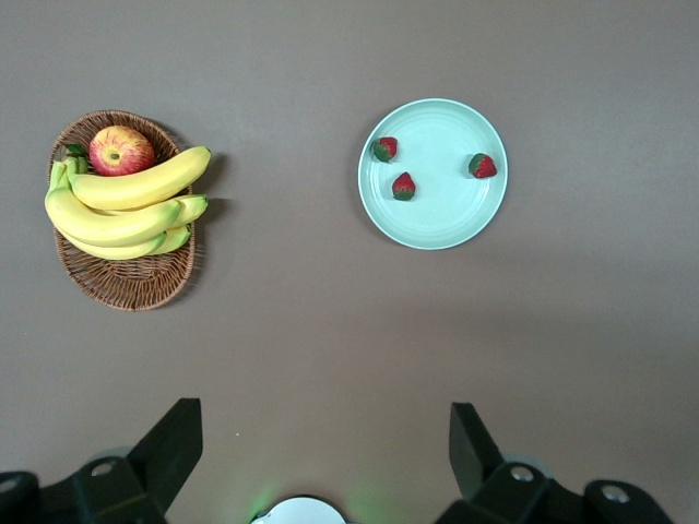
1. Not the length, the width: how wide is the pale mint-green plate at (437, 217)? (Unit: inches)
7.8 inches
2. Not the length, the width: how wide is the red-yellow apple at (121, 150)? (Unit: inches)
3.0 inches
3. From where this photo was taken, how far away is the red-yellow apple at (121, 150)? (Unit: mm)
532 millimetres
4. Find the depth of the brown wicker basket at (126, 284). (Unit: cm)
62.9 centimetres
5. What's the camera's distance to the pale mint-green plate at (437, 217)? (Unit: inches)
23.3 inches
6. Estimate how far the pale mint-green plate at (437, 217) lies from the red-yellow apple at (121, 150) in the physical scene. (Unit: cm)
42.3 centimetres
